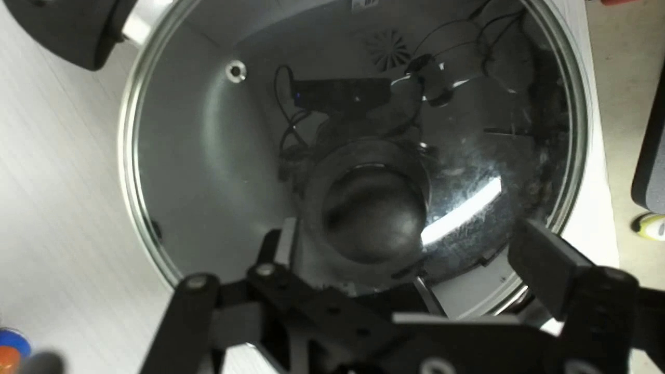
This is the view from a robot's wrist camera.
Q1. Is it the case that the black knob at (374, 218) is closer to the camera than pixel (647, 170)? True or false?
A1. true

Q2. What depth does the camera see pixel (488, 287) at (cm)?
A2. Looks like 24.3 centimetres.

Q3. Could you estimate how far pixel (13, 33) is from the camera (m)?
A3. Estimated at 0.274 metres.

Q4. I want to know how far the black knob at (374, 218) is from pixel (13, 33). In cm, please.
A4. Looks like 29.9 centimetres.

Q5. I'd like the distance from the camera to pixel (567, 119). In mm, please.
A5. Close to 210 millimetres.

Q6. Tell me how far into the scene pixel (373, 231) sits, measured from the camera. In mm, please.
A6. That's 162 millimetres.

